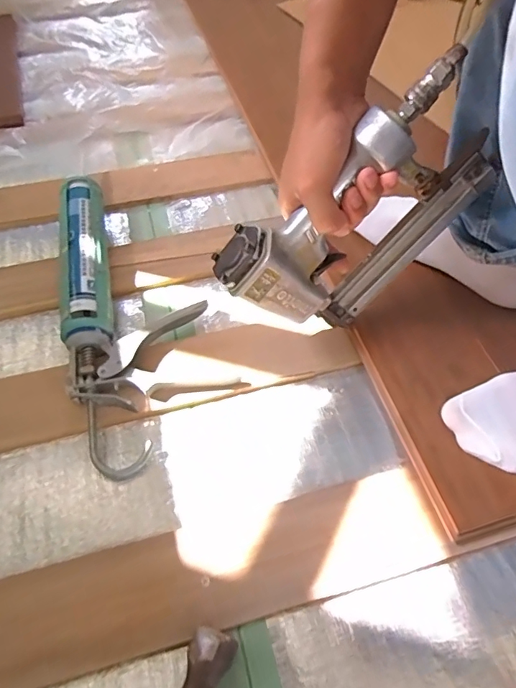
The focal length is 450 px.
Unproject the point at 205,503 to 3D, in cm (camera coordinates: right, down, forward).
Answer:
(-4.9, 14.8, 41.5)

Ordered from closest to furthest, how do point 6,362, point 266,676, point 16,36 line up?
point 266,676 < point 6,362 < point 16,36

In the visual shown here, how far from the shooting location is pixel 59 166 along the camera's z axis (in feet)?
2.240

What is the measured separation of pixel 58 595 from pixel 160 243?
40.8 centimetres

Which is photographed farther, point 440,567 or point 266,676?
point 440,567

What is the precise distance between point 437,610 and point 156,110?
78.4 cm

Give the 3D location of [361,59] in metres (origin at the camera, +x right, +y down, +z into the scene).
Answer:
(0.081, -0.223, 0.352)

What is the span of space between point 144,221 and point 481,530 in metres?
0.546

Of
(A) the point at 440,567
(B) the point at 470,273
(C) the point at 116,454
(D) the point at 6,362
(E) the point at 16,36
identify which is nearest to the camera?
(A) the point at 440,567

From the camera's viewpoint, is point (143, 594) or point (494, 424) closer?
point (143, 594)

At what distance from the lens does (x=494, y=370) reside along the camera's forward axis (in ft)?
1.517

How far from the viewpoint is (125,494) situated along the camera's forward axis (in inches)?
16.25

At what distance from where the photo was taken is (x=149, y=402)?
460mm

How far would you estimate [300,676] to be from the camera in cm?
34.4

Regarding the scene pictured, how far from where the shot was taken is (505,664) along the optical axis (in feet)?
1.128

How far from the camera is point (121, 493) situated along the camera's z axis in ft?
1.356

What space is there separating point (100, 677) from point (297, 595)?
16.1 centimetres

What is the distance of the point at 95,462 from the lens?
41.7 centimetres

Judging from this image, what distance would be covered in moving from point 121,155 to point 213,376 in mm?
451

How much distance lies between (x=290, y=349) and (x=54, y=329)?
0.273m

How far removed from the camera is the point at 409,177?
1.293ft

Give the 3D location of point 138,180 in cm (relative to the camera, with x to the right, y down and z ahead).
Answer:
(-17.9, -24.5, 67.2)

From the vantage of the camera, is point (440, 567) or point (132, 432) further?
point (132, 432)
